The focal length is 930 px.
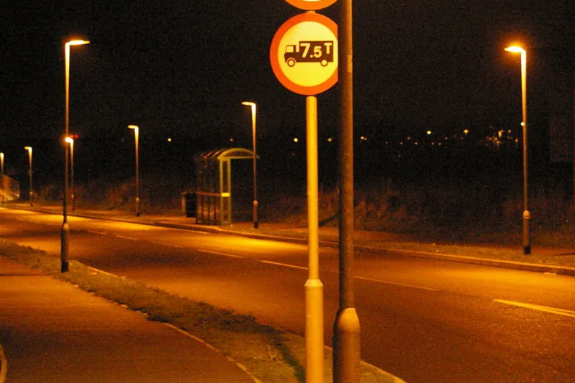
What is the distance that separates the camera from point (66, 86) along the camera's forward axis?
24.3 m

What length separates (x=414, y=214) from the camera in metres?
41.7

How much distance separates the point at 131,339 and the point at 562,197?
2602cm

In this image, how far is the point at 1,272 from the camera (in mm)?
22039

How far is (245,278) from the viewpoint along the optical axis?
21157mm

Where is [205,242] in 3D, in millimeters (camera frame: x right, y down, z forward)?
(-2941, 1853, 34275)

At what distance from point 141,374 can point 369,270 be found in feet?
45.5

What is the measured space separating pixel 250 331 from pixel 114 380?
12.4 ft

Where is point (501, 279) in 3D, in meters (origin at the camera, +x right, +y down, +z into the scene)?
(4.63, 1.91, 20.10)

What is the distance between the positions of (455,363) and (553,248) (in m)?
18.6

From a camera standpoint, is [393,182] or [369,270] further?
[393,182]

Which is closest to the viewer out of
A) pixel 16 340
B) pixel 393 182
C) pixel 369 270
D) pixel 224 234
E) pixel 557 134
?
pixel 16 340

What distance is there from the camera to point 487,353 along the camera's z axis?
451 inches

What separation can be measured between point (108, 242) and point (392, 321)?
22.6 m

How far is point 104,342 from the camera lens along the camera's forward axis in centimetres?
1154

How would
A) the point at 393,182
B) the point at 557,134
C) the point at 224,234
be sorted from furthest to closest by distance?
the point at 393,182, the point at 224,234, the point at 557,134

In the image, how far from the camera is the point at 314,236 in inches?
340

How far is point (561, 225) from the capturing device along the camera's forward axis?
106 ft

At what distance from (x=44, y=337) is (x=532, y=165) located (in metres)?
47.8

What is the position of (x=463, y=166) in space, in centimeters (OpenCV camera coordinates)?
(1245, -176, 6533)

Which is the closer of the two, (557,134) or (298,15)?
(298,15)

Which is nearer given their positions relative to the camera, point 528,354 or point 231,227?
point 528,354

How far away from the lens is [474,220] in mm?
38485
